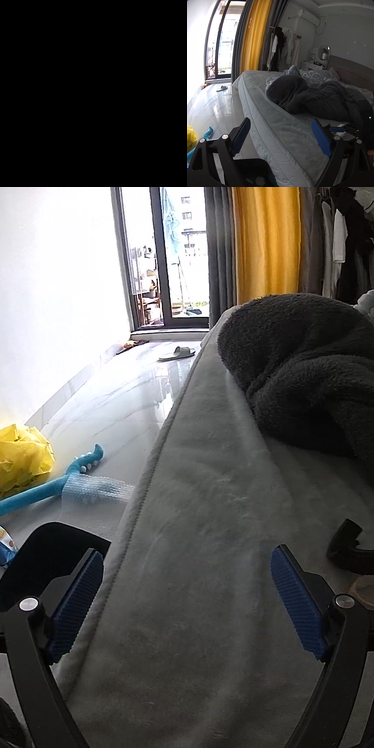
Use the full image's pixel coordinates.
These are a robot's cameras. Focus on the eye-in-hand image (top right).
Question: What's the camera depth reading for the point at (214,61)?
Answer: around 165.5 cm

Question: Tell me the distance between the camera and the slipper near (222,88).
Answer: around 145.9 cm

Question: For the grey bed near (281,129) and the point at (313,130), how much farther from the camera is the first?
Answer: around 22.9 cm

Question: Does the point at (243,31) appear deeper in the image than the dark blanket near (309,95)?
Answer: yep

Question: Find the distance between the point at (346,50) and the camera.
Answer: around 158.1 cm

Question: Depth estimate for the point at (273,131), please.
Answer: around 32.7 cm

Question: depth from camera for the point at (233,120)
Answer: around 86.5 cm

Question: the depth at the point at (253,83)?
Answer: around 74.1 cm

